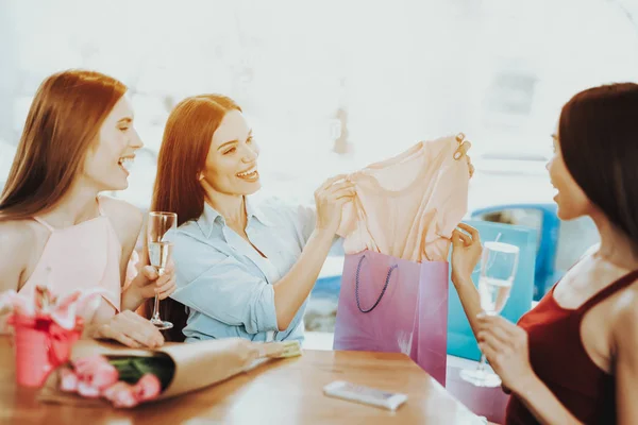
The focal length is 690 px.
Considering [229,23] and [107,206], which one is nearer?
[107,206]

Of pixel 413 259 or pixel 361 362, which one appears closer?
pixel 361 362

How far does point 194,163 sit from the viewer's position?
2131 mm

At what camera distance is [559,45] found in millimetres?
4078

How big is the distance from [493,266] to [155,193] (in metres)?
1.20

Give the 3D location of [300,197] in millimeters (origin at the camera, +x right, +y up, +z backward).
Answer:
(-111, 92, -4098)

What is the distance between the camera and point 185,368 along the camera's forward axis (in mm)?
1275

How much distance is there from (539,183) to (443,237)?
2355 millimetres

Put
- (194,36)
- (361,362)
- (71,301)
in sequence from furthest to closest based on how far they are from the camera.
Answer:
1. (194,36)
2. (361,362)
3. (71,301)

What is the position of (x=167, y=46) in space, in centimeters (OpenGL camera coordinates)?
(-82, 90, -373)

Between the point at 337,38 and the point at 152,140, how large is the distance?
3.89 feet

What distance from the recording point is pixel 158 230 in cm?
175

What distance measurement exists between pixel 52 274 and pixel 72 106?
1.56 feet

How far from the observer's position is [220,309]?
6.73ft

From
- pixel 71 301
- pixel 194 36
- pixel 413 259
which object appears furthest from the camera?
pixel 194 36

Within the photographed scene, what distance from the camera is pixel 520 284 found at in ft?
7.82

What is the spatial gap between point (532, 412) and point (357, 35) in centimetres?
288

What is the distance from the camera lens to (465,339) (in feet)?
8.11

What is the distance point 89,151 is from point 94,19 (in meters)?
1.99

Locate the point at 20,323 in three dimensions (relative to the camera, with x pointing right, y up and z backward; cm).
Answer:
(-57, -21, -130)

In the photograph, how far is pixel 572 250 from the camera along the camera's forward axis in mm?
4043

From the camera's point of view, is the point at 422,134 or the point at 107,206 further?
the point at 422,134

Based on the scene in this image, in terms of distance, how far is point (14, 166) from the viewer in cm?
195
